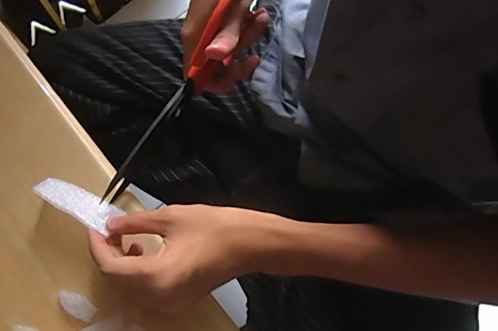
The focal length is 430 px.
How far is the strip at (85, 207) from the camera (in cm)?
34.9
